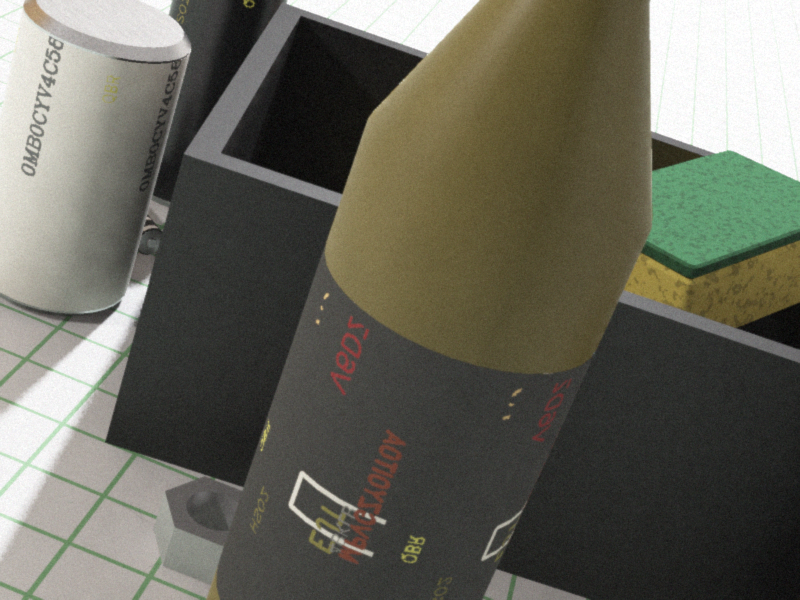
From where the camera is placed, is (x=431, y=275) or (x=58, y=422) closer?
(x=431, y=275)

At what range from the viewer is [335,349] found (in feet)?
1.126

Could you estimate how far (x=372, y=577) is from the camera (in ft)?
1.178

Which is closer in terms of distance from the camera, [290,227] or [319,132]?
[290,227]

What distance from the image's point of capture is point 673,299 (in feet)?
1.711

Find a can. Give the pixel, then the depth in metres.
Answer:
(83, 148), 0.529 metres

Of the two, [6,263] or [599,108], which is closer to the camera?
[599,108]

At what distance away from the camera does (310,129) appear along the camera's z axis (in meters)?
0.647

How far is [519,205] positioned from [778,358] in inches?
7.50

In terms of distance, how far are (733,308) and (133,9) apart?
0.267 metres

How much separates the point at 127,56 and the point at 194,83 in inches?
5.45

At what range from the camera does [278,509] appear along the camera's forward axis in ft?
1.202

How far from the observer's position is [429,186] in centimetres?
31.6

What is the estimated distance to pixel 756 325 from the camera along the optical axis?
0.672 metres

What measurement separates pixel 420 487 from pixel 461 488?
0.011 metres

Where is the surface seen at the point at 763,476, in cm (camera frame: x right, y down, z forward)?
(12.9, 6.3, 48.9)

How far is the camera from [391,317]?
330 millimetres

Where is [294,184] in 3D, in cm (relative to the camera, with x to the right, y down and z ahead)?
(-3.5, -3.9, 46.0)
